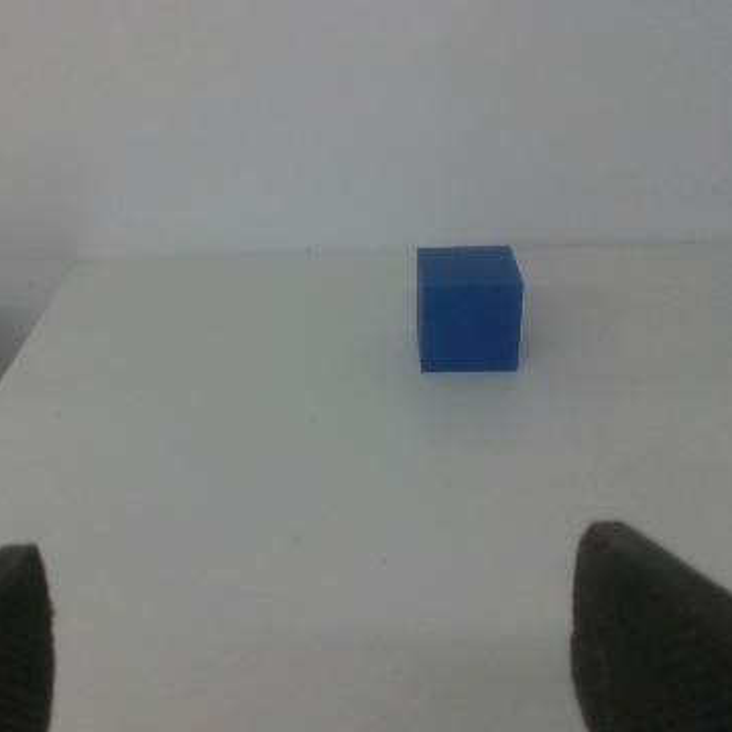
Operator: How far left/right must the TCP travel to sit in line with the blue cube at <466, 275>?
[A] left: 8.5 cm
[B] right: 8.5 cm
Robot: B
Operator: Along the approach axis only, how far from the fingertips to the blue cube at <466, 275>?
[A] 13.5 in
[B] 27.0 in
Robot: A
